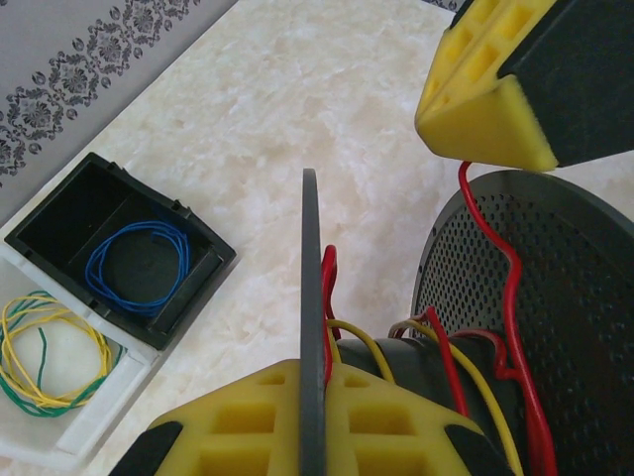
Operator: Report the point-to-point distance between the spot at 446,50 and the spot at 132,375. [millimetres]
Robot: 361
Operator: Report the point-to-point distance between the spot at 625,103 and the spot at 64,329. [millimetres]
Robot: 476
Operator: Report the point-to-point distance between the spot at 369,389 and the spot at 481,116. [millimetres]
Robot: 79
Operator: Where along the depth axis is the spot at 625,103, counting from the camera (millimetres)?
Robot: 96
Operator: The spot at 64,329 and the spot at 369,389: which of them is farther from the lens?
Robot: spot at 64,329
Operator: Out of the spot at 481,116 and the spot at 132,375, which is closer in?
Robot: spot at 481,116
